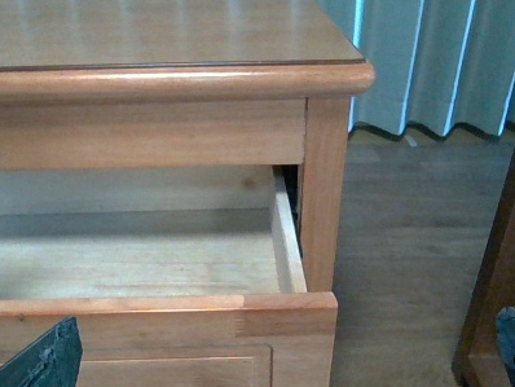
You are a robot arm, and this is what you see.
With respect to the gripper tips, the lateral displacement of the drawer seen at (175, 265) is 2.9 inches to the left.
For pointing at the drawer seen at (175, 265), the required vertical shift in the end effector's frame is down.
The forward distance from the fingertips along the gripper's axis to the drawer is 13.2 inches.
